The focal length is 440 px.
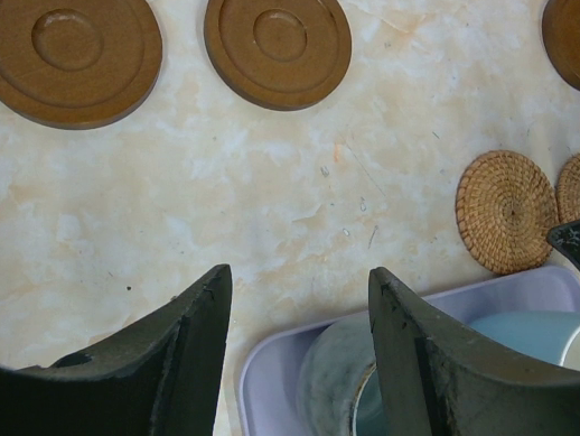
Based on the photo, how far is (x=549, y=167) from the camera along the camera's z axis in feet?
1.282

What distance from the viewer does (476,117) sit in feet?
1.220

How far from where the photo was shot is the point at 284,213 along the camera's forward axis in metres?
0.310

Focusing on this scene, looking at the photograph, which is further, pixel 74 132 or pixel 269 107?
pixel 269 107

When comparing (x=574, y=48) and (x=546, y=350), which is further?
(x=574, y=48)

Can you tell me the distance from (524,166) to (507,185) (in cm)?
2.7

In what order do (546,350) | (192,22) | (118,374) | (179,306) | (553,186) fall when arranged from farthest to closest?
(553,186) → (192,22) → (546,350) → (179,306) → (118,374)

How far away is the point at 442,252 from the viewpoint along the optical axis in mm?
346

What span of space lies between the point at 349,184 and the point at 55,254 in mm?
202

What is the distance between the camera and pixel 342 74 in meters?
0.325

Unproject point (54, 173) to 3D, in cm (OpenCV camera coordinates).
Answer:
(-14.4, -2.7, 26.9)

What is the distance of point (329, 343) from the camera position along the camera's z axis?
0.839ft

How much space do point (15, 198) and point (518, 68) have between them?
41.4cm

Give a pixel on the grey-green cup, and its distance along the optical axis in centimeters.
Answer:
(337, 400), 22.3 centimeters

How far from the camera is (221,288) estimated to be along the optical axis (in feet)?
0.431

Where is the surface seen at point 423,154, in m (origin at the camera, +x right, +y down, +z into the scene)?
(0.108, -0.051, 0.351)

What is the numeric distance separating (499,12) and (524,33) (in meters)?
0.031

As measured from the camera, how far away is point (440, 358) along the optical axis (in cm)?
7.4
